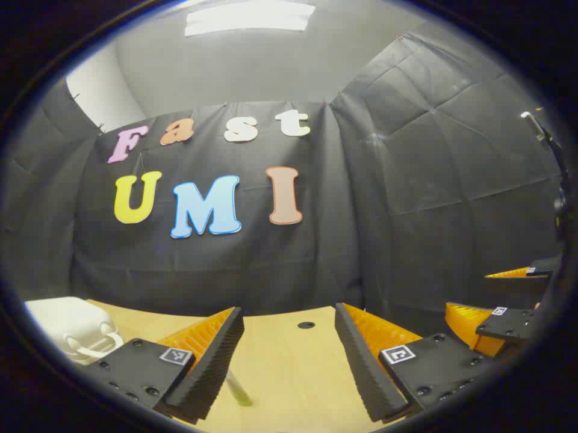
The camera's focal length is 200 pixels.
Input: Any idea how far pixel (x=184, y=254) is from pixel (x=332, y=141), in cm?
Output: 80.9 cm
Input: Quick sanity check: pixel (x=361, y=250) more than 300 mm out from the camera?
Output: yes
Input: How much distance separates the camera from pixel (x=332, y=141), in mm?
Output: 736 mm
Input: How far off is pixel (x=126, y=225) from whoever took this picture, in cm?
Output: 66.8 cm
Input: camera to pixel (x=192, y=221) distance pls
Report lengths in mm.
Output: 687 mm
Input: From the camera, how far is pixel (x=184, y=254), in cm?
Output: 67.5 cm
